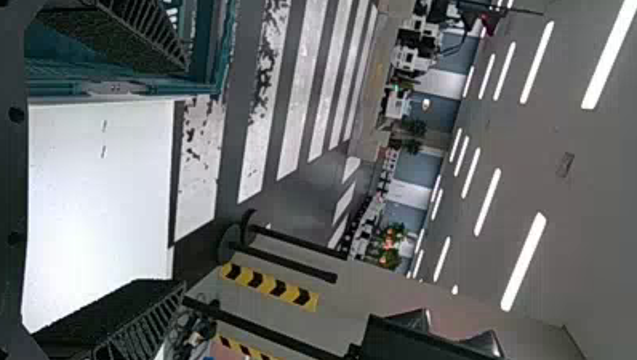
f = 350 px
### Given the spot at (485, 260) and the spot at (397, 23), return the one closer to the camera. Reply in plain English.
Going with the spot at (485, 260).

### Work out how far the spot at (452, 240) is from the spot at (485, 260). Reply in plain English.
roughly 2.88 m

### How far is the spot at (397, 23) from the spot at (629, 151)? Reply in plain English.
Around 5.35 m, point to point.

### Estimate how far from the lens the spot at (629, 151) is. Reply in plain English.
Its depth is about 2.59 m.

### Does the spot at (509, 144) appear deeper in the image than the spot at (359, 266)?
Yes.

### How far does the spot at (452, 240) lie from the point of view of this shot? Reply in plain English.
It's roughly 8.08 m from the lens.

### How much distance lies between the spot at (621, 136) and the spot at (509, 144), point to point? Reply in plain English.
They're about 3.09 m apart.

